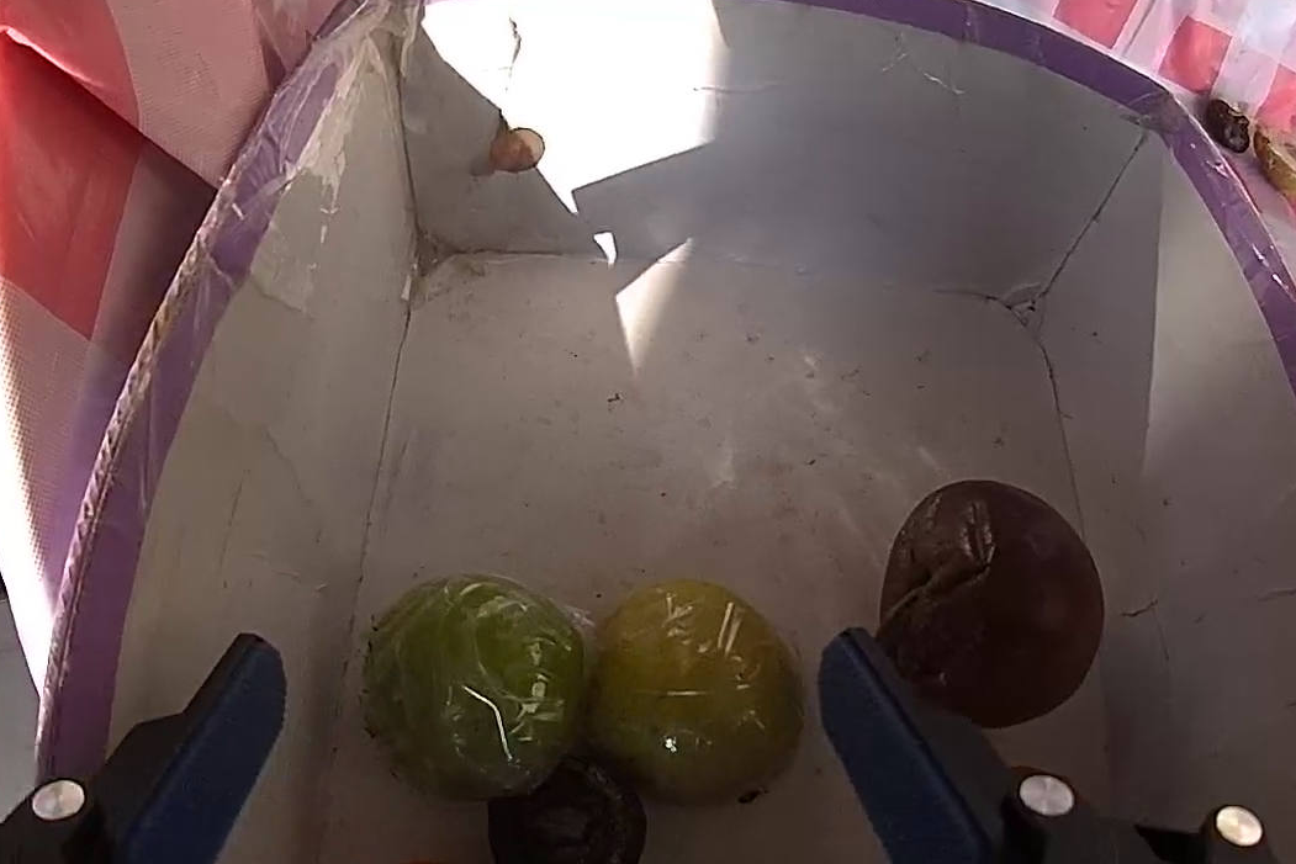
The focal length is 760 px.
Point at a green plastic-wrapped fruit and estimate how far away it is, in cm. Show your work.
Location: (471, 663)
Opposite edges: (364, 687), (585, 687)
Size in the image = 585 - 364 = 221 px
Physical size ~ 5.3 cm
Depth = focal length * physical size / size in the image = 760 * 5.3 / 221 = 18.2 cm
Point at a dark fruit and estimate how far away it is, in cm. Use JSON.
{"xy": [567, 841], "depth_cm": 15.6}
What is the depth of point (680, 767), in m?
0.168
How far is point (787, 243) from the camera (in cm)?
25.0
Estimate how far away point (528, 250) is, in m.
0.260
